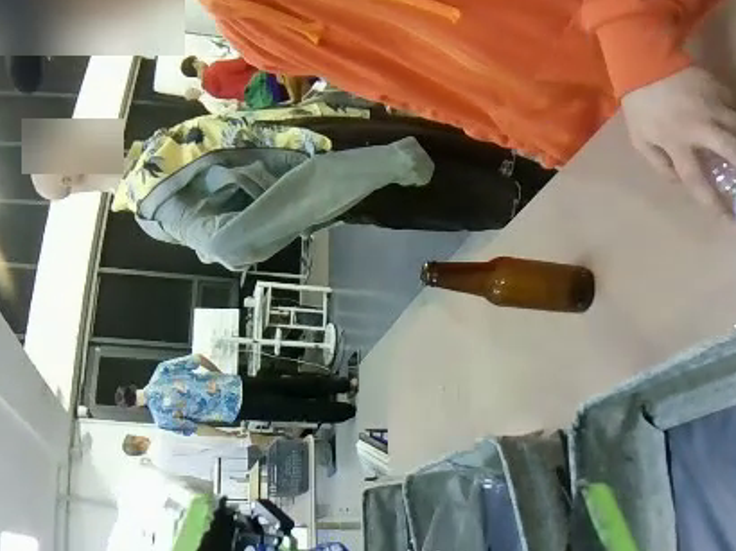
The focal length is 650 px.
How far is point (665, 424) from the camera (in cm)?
54.4
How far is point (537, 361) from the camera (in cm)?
79.2
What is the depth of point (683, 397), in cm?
52.6
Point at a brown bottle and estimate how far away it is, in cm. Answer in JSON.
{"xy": [528, 284], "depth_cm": 66.7}
